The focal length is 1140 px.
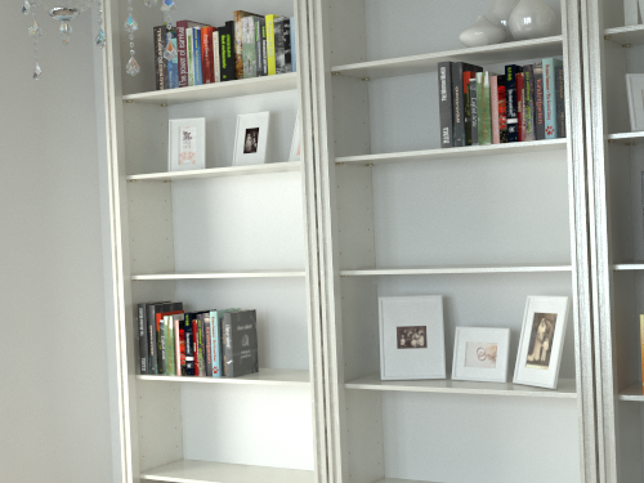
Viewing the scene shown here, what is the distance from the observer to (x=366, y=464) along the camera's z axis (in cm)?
431

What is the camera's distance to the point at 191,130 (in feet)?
15.3

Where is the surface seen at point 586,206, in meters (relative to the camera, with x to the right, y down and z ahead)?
(0.82, -0.11, 3.65)

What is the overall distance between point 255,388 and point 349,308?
0.71 m

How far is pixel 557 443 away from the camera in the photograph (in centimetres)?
410

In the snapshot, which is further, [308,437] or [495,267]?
[308,437]

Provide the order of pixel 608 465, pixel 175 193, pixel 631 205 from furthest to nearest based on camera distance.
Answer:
pixel 175 193 → pixel 631 205 → pixel 608 465

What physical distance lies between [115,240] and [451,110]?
59.6 inches

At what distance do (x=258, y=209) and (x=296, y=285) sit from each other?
0.36m

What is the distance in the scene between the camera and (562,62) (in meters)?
3.82

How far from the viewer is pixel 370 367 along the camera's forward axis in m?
4.36

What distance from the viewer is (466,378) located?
4.09 m

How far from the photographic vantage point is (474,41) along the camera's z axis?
3878 millimetres

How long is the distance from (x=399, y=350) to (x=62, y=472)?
165 cm

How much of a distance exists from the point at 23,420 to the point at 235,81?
5.41 ft

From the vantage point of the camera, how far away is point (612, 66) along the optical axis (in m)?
3.80

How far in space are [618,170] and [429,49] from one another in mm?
884

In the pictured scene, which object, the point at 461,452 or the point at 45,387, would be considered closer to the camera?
the point at 461,452

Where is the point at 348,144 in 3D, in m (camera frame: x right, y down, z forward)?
(0.10, -0.36, 4.27)

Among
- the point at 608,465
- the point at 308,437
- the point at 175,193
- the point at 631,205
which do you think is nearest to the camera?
the point at 608,465

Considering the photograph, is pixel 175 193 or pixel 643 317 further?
pixel 175 193

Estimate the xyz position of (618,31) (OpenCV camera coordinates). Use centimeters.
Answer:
(91, -65, 362)

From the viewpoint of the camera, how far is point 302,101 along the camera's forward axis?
13.6 feet
